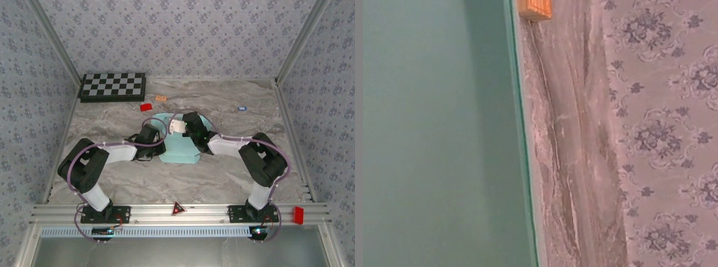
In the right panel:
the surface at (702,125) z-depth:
0.427 m
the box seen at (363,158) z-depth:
0.140 m
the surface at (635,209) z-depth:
0.476 m
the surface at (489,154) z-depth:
0.129 m
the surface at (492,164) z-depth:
0.129 m
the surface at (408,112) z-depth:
0.135 m
